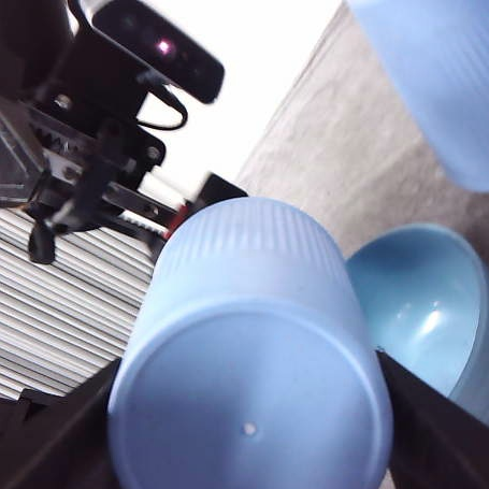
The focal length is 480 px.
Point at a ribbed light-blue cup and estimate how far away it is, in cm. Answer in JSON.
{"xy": [250, 403], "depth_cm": 9.3}
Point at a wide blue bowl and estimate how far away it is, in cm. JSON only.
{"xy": [436, 308], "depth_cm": 25.5}
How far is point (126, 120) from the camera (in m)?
0.245
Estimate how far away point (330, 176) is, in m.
0.488
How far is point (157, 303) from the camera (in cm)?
9.9
